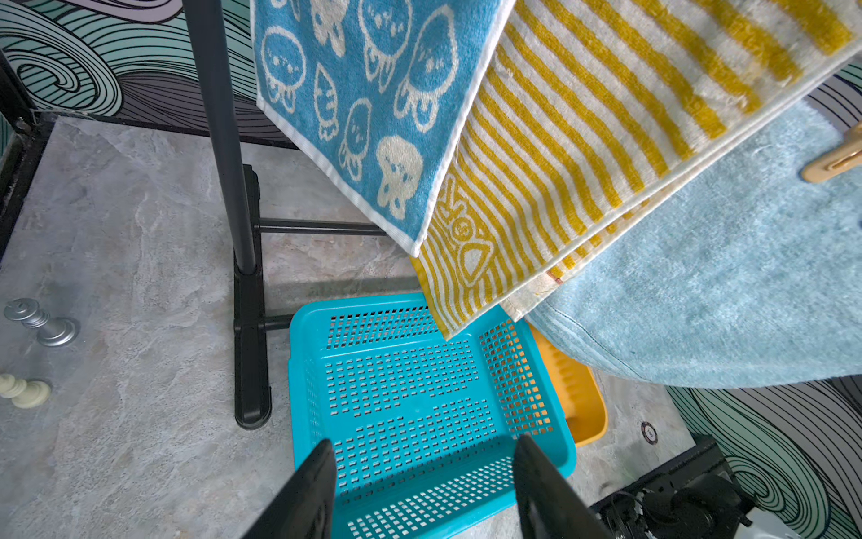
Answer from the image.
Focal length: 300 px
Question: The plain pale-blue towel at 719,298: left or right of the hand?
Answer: right

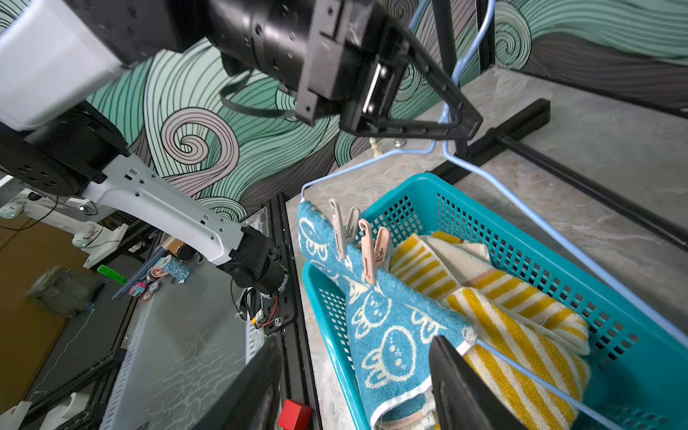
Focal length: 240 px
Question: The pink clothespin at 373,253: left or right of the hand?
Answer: right

